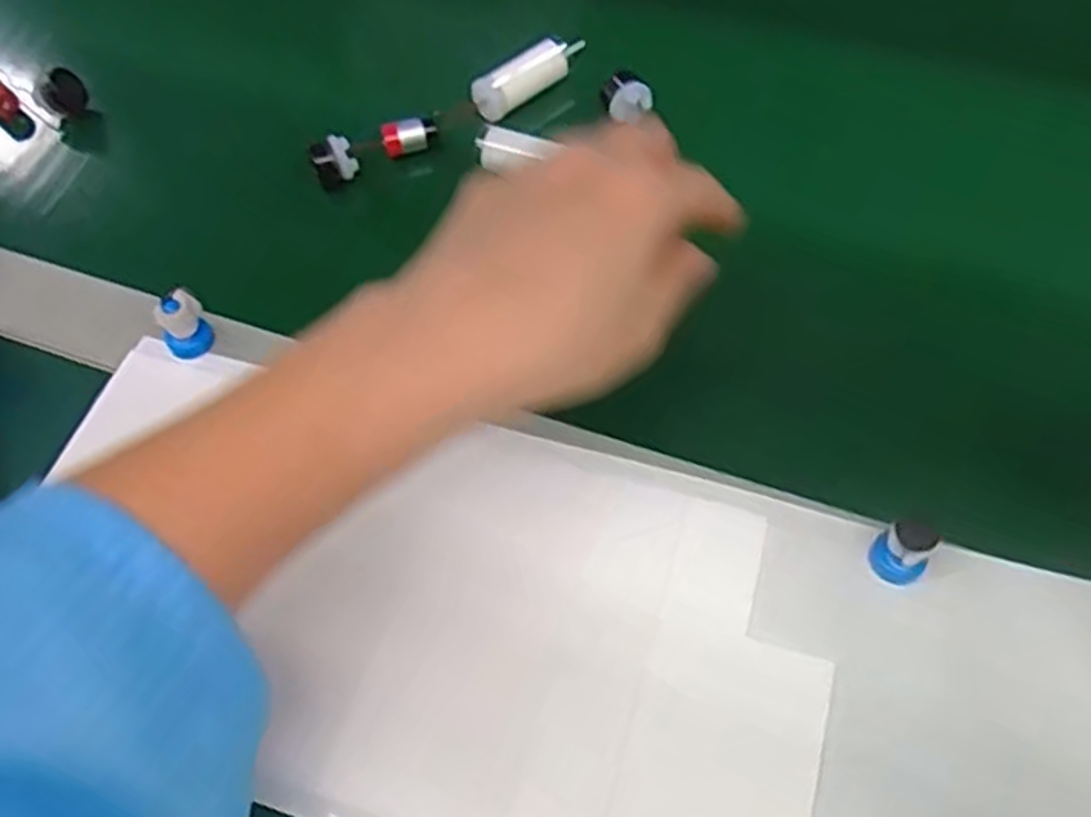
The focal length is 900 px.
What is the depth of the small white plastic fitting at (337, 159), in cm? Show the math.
Edges: (327, 134), (350, 182)
Real size ≈ 2.5 cm
Size in pixels = √((350 − 327)² + (182 − 134)²) = 53 px
Depth = focal length × real size ÷ size in pixels = 900 × 2.5 ÷ 53 = 42.5 cm
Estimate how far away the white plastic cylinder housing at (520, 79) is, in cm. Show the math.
Edges: (476, 111), (583, 40)
Real size ≈ 6.5 cm
Size in pixels = √((583 − 476)² + (111 − 40)²) = 128 px
Depth = focal length × real size ÷ size in pixels = 900 × 6.5 ÷ 128 = 45.7 cm
